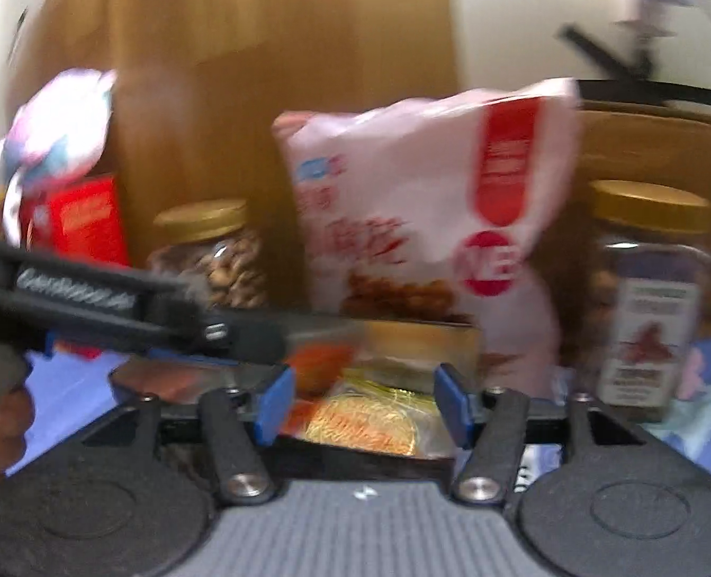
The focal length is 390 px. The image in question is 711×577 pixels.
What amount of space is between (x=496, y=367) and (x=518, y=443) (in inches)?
8.38

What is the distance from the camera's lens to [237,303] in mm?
330

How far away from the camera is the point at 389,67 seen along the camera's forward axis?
297 millimetres

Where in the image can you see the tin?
[161, 378]

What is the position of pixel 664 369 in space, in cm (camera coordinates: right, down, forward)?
(20.7, 5.6, 20.0)

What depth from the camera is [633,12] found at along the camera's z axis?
186mm

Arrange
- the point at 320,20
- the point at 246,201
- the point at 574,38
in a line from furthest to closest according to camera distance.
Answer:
the point at 246,201
the point at 320,20
the point at 574,38

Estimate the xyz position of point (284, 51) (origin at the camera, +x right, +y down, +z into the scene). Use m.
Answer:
(-0.069, -0.222, 0.318)

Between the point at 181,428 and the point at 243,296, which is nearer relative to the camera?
the point at 181,428

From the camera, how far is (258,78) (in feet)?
1.10

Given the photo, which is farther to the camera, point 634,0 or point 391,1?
point 391,1

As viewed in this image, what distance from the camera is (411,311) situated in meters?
0.28

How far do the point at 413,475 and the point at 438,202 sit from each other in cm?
17.6

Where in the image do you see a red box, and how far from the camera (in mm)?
(87, 219), 357 mm

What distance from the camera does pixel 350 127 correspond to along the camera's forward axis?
10.93 inches

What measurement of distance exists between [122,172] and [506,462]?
0.53 metres

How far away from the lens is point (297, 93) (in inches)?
13.02

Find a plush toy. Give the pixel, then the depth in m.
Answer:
(55, 119), 0.309 m

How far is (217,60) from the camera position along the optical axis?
340 millimetres

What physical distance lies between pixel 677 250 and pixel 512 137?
133 millimetres
